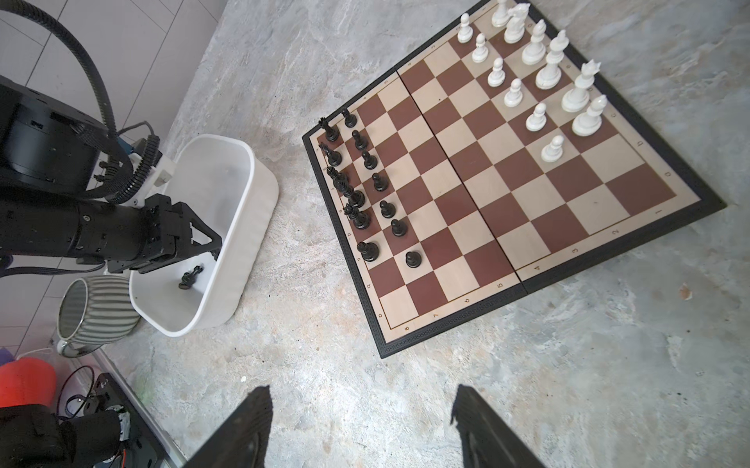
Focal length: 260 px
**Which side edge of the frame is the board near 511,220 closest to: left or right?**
right

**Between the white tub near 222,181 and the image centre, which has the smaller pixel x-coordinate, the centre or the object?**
the object

